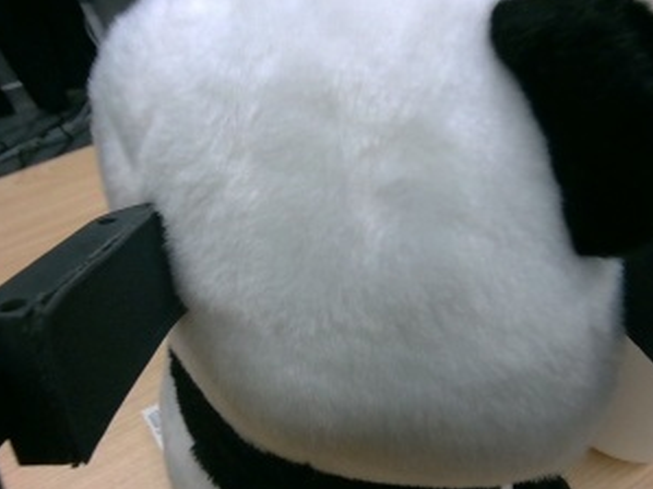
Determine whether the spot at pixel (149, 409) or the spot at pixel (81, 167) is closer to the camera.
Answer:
the spot at pixel (149, 409)
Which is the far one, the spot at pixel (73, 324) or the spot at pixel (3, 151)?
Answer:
the spot at pixel (3, 151)
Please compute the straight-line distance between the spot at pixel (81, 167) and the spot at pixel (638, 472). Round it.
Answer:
approx. 46cm
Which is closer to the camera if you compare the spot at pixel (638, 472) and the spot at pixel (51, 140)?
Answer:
the spot at pixel (638, 472)
